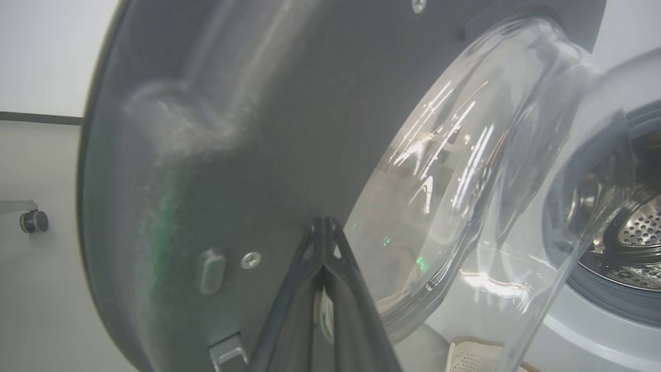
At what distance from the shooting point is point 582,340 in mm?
401

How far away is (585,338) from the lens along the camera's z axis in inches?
15.64
